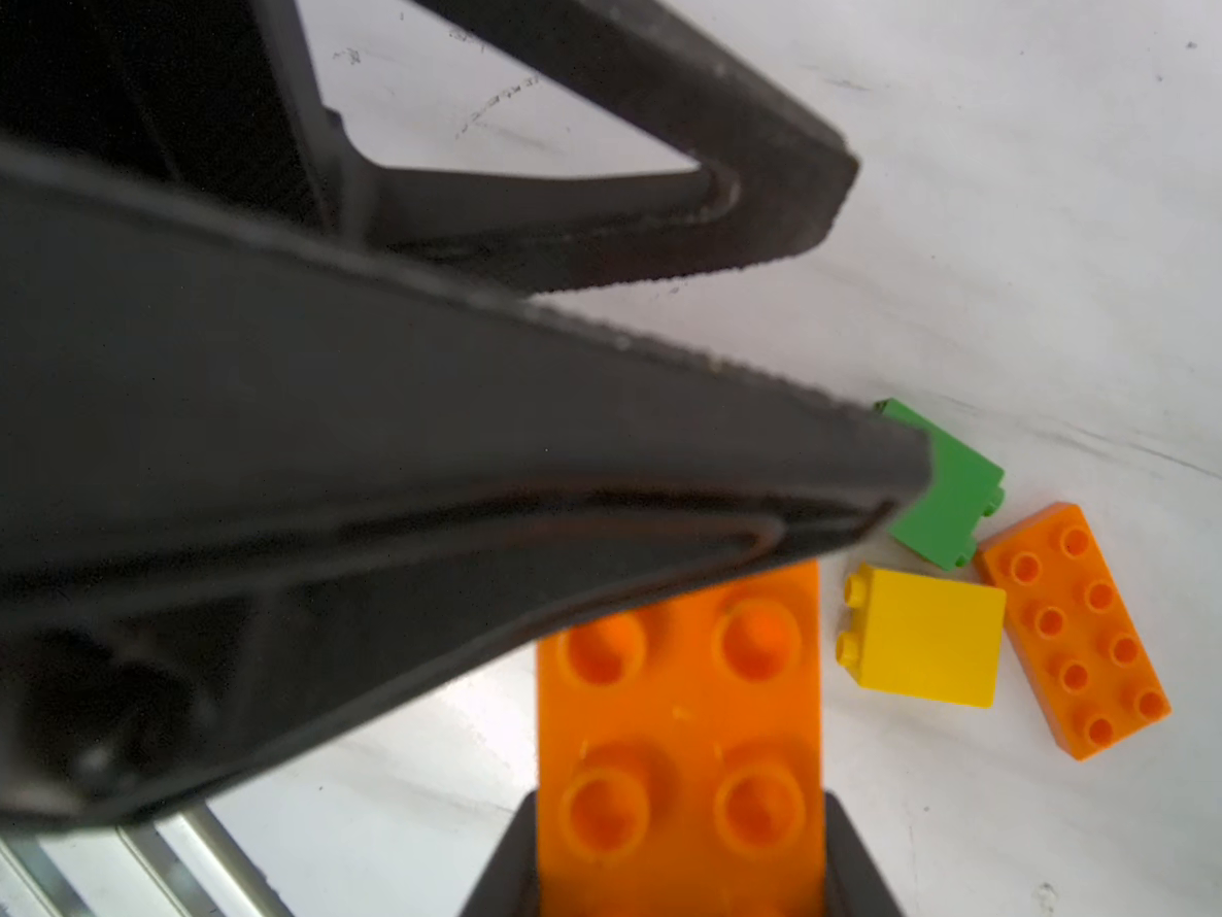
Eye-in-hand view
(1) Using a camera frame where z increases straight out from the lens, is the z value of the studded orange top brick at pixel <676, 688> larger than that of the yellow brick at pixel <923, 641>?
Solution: no
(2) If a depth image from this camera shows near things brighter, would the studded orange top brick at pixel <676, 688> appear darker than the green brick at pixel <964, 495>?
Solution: no
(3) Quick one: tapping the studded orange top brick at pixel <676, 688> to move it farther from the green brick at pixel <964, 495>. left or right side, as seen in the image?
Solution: right
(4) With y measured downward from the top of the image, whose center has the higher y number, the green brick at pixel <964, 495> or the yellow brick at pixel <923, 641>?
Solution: the yellow brick
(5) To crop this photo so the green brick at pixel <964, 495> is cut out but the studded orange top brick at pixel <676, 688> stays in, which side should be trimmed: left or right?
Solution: right
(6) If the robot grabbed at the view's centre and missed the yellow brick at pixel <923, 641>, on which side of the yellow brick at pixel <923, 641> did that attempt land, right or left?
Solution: left
